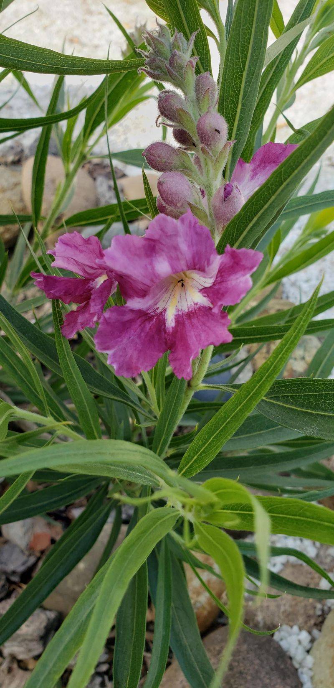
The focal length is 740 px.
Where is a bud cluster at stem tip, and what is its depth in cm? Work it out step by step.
Position in the image: (190, 136)
Edge pixels: (165, 26), (216, 238)
Apparent span = √((216 - 165)² + (238 - 26)²) = 218 px
Actual span ≈ 6.7 cm
Distance from the camera = focal length · actual span / apparent span = 740 · 6.7 / 218 = 22.7 cm
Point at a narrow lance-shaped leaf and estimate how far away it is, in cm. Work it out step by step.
Position in the image: (243, 400)
Edge pixels: (184, 474), (319, 287)
Apparent span = √((319 - 184)² + (474 - 287)²) = 231 px
Actual span ≈ 7.4 cm
Distance from the camera = focal length · actual span / apparent span = 740 · 7.4 / 231 = 23.7 cm
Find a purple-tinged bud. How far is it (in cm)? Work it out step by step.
Position in the image: (227, 204)
Edge pixels: (219, 227), (234, 184)
Apparent span = √((234 - 219)² + (227 - 184)²) = 46 px
Actual span ≈ 1.4 cm
Distance from the camera = focal length · actual span / apparent span = 740 · 1.4 / 46 = 22.5 cm
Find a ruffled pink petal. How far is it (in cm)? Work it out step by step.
Position in the image: (161, 253)
Edge pixels: (111, 270), (210, 237)
Apparent span = √((210 - 111)² + (270 - 237)²) = 104 px
Actual span ≈ 2.9 cm
Distance from the camera = focal length · actual span / apparent span = 740 · 2.9 / 104 = 20.6 cm
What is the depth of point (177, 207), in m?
0.225
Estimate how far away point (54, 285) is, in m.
0.240
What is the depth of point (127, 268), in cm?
20.8
